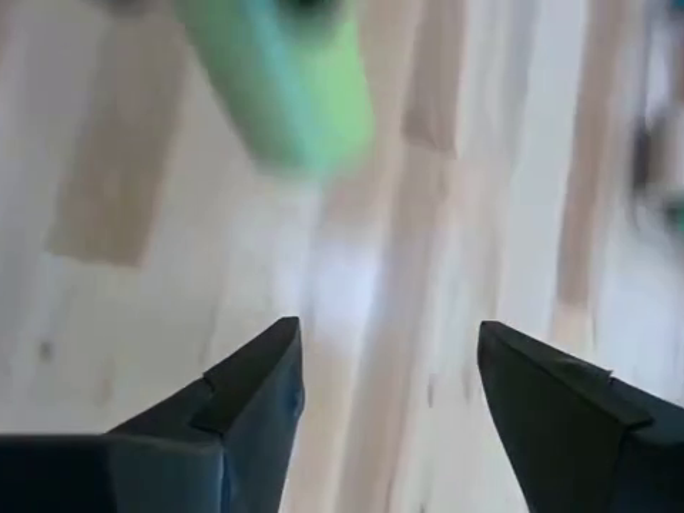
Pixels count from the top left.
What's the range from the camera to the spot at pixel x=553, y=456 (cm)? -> 7.4 cm.
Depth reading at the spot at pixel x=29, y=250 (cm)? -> 23.7 cm.
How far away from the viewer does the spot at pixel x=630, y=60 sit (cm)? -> 35.5 cm.
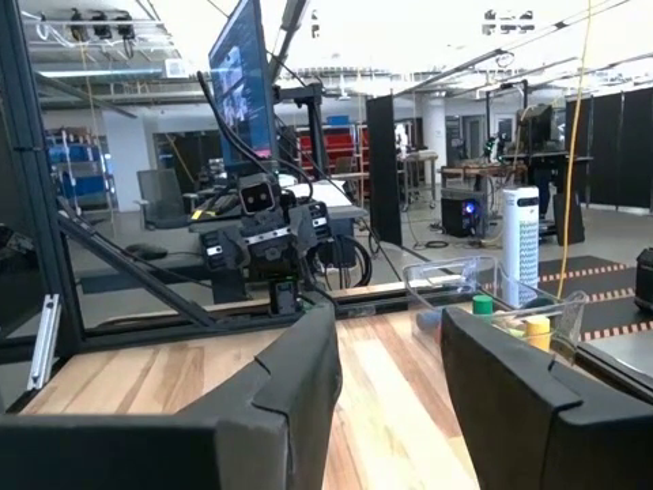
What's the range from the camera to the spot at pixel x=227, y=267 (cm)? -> 61.0 cm.
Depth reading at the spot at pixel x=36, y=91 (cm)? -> 66.9 cm.
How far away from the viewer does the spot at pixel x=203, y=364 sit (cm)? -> 67.3 cm.
